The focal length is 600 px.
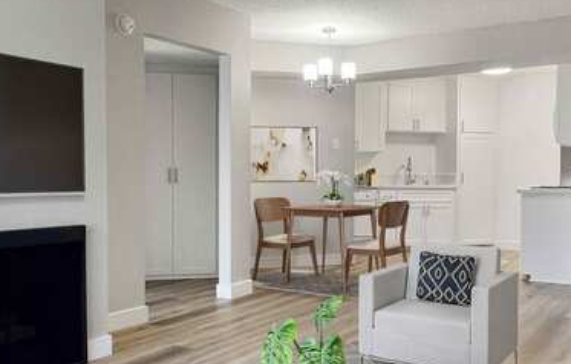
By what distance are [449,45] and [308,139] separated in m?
1.94

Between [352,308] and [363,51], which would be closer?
[352,308]

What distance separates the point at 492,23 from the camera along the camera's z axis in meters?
5.66

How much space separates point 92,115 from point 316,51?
3.58m

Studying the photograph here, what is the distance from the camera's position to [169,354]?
12.3 feet

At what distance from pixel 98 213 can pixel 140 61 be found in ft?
4.22

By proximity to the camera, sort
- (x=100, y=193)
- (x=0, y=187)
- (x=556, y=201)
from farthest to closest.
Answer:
(x=556, y=201) → (x=100, y=193) → (x=0, y=187)

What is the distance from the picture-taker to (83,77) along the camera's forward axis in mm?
3579

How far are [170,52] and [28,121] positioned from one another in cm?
278

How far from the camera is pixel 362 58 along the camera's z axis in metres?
6.66

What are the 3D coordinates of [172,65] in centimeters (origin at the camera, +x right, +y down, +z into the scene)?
(-117, -121, 629)

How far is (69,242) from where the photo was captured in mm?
3474

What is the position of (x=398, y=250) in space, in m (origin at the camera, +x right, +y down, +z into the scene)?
(1.12, 0.67, 5.83)

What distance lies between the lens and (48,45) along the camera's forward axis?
133 inches

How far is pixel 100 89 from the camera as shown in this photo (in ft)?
12.1

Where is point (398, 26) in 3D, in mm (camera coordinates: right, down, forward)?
(1117, -1524, 5838)

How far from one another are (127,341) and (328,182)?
3.37 metres

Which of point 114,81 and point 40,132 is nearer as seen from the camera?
point 40,132

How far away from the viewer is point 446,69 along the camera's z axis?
6.29 meters

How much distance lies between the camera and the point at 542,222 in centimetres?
613

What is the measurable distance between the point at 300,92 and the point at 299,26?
3.96 ft

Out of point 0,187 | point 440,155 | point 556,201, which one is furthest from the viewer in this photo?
point 440,155

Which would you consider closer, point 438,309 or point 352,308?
point 438,309
